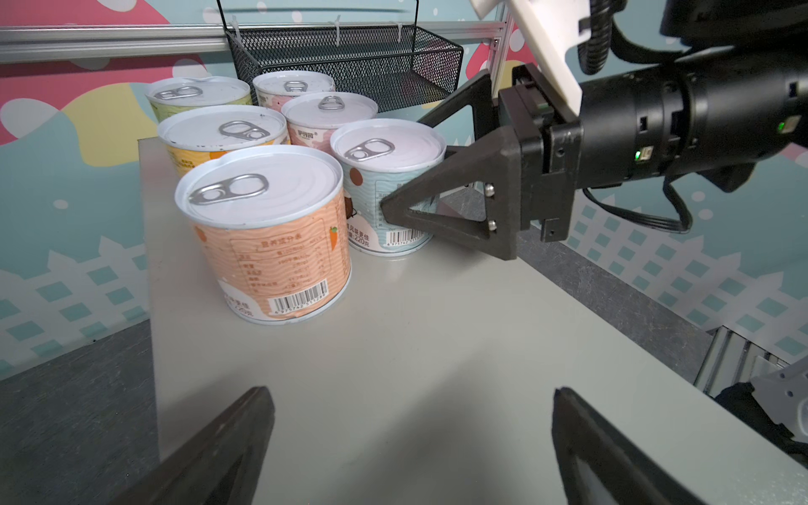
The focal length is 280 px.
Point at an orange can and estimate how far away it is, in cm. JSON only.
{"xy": [262, 200], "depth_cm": 13.0}
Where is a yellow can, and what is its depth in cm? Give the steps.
Pixel: (200, 134)
Edge pixels: (167, 148), (280, 114)
Size in pixels = sqrt((280 - 167)^2 + (148 - 114)^2) = 118 px
Actual size ≈ 7.4 cm
Distance from the camera = focal length * actual size / size in pixels = 280 * 7.4 / 118 = 17.6 cm
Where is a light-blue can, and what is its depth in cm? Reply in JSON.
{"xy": [385, 151], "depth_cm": 17.6}
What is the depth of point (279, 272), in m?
0.13
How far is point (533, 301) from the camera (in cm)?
17.5
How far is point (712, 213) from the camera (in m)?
0.57
